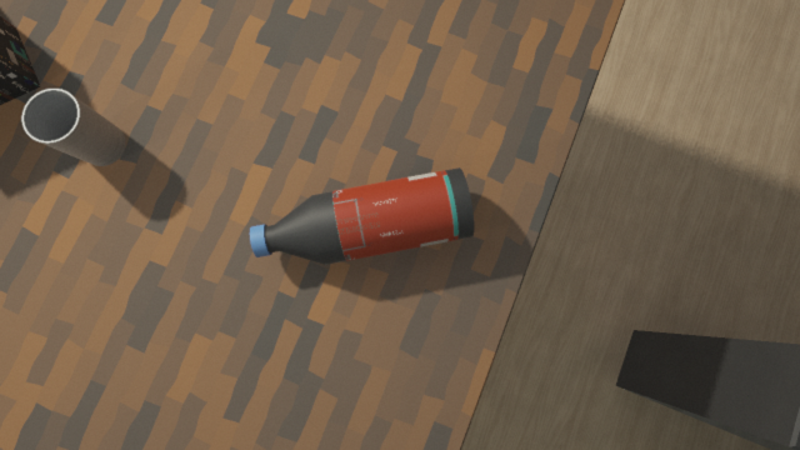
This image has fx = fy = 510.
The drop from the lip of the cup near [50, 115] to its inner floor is 0.077 m.
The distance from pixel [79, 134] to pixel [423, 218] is 0.323 m.
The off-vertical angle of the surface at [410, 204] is 88°.
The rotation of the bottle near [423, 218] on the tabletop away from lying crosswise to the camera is 11°.
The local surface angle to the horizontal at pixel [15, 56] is 90°.
